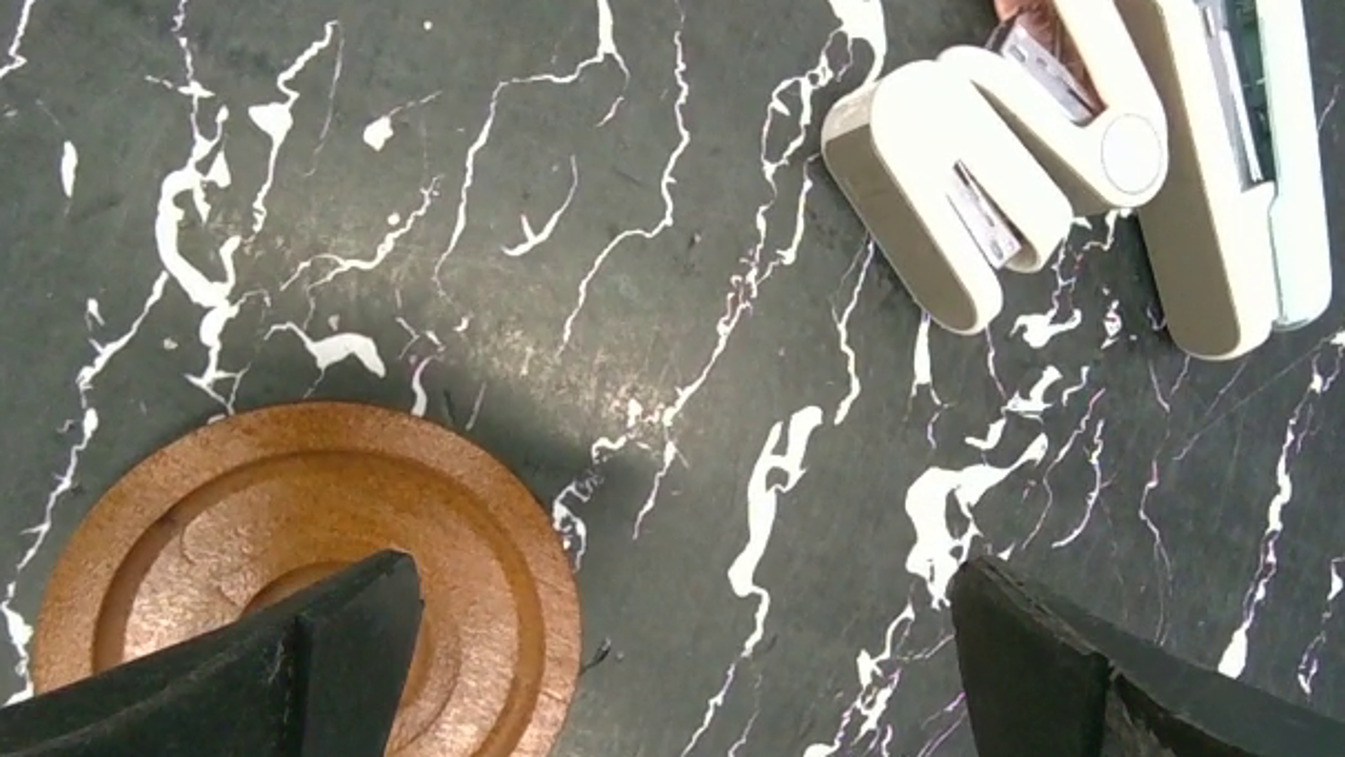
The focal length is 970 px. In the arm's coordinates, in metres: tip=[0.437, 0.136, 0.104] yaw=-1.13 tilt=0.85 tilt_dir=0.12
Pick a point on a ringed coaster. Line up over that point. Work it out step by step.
Ringed coaster: pixel (307, 485)
Where the gripper would land: (572, 506)
Offset right in the image ≈ -0.058 m
Offset up in the image ≈ 0.010 m
Image right, in the arm's axes = (cos(yaw), sin(yaw)) = (cos(-1.13), sin(-1.13)) = (0.427, -0.904)
Image up, in the arm's axes = (-sin(yaw), cos(yaw)) = (0.904, 0.427)
Move = offset right · image right + offset up · image up = -0.058 · (0.427, -0.904) + 0.010 · (0.904, 0.427) = (-0.016, 0.057) m
Goal = tip + move = (0.437, 0.136) + (-0.016, 0.057) = (0.421, 0.193) m
Distance to move = √((-0.016)² + 0.057²) = 0.059 m
Lined up already (within 0.02 m)? 0.059 ≥ 0.02, so no
